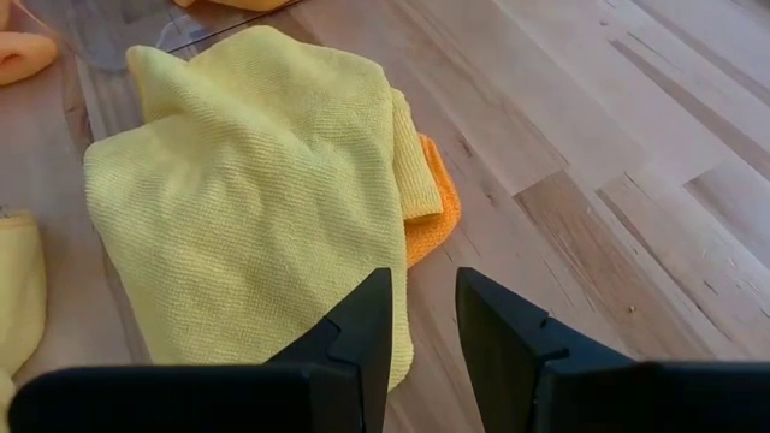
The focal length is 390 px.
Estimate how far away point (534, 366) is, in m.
0.060
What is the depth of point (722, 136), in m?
0.243
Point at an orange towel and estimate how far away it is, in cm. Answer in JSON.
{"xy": [428, 230], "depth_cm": 20.7}
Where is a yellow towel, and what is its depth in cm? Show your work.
Location: (249, 205)
Endpoints: (87, 181), (403, 214)
Apparent span = sqrt((403 - 87)^2 + (214 - 181)^2) = 318 px
Physical span ≈ 15.8 cm
Distance from the camera = focal length * physical span / apparent span = 390 * 15.8 / 318 = 19.4 cm
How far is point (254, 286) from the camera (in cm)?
17.5
